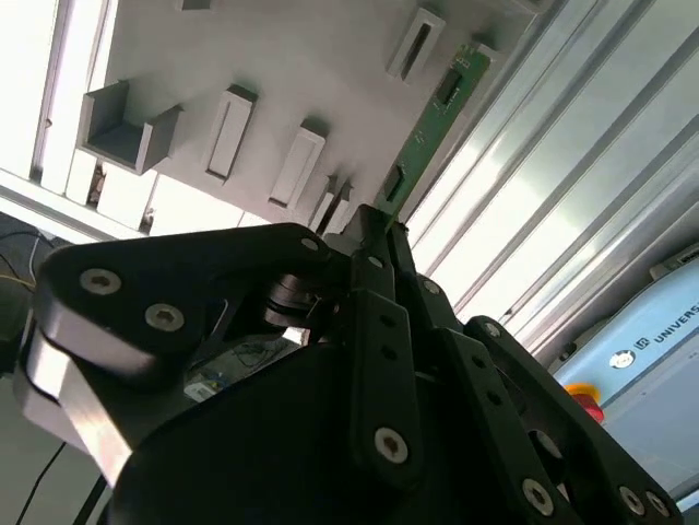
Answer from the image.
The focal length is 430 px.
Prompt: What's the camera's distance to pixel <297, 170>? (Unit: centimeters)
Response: 27.2 cm.

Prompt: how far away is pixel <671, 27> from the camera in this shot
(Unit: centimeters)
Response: 23.7 cm.

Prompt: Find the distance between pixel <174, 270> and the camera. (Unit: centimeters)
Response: 8.4 cm.

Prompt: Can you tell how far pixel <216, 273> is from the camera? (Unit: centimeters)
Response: 8.9 cm.

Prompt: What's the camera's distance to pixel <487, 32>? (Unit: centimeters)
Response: 23.6 cm.

